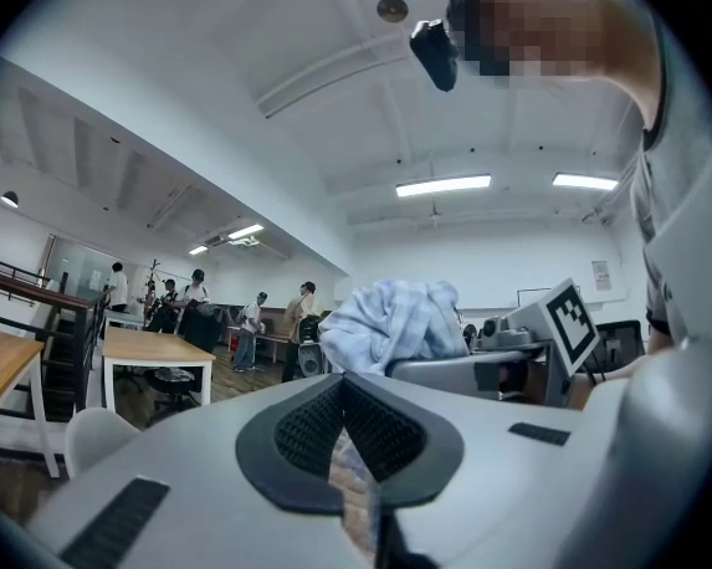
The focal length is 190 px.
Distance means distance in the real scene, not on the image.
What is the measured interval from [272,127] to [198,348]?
2.378 m

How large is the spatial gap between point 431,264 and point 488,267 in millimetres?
967

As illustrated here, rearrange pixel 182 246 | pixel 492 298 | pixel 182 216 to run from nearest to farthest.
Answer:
pixel 492 298 < pixel 182 216 < pixel 182 246

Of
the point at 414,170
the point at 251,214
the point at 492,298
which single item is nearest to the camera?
the point at 251,214

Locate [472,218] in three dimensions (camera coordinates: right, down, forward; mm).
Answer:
(1995, -1126, 2841)

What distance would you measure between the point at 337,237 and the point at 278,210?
1272 mm

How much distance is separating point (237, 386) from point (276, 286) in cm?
233.0

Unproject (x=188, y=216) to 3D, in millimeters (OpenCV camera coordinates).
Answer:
(-3751, -1557, 3159)

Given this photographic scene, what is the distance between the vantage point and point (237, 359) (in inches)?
107.36

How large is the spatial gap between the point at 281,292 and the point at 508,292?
426.4 cm

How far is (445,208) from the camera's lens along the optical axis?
9.383 ft

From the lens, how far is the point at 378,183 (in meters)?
2.458

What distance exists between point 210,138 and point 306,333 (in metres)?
2.069

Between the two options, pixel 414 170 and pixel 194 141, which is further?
pixel 414 170

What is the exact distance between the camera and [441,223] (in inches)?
121.89

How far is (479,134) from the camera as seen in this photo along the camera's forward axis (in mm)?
1703

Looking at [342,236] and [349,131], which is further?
[342,236]

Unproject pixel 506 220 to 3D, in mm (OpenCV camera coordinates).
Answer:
(2687, -1133, 2781)

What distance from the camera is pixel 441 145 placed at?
1.958 m

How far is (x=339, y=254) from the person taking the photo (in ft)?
10.027

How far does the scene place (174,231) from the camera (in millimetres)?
3628

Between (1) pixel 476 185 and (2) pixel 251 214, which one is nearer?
(2) pixel 251 214

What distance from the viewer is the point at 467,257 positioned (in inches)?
114.95
